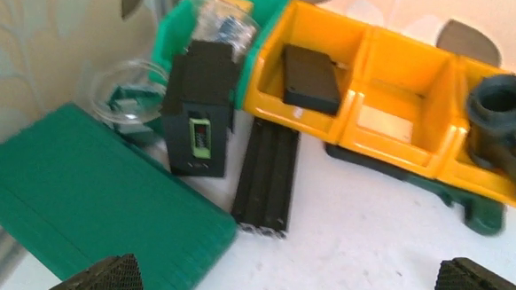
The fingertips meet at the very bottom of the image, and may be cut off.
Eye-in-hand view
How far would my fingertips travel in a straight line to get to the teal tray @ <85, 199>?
27.5 centimetres
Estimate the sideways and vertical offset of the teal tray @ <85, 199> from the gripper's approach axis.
left by 18.3 centimetres, down by 9.4 centimetres
